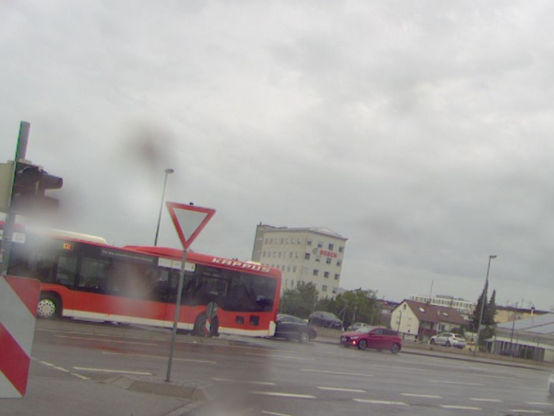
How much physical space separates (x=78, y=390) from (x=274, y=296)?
1881 cm

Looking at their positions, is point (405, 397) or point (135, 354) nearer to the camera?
point (135, 354)

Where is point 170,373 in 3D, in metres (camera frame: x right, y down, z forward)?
(-2.20, 3.31, 14.09)

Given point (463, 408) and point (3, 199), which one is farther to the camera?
point (463, 408)

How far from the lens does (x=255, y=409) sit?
10.8 metres

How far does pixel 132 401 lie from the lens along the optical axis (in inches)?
379

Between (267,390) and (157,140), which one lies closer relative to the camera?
(157,140)

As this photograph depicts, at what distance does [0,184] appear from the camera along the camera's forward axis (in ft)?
29.4

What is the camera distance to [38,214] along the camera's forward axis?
29.3 feet

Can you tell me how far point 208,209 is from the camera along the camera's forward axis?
11654mm

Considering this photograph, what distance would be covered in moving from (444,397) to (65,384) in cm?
1146

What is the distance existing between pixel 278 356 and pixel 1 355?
1954cm

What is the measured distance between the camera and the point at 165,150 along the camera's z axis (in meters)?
11.6

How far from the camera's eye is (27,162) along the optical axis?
8639 millimetres

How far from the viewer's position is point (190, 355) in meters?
19.3

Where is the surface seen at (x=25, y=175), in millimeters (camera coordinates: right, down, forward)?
(-2941, -327, 8578)

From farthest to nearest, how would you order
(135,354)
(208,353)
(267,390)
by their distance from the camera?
(208,353), (267,390), (135,354)

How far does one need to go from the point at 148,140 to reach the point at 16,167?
10.0 feet

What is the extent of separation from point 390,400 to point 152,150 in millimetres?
8147

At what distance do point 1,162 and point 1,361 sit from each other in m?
4.88

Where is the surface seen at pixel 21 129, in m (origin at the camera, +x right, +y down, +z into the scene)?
(-3.06, -0.86, 8.88)

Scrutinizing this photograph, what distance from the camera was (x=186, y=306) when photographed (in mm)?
26316

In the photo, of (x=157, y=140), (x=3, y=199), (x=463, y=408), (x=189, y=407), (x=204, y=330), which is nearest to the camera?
(x=3, y=199)
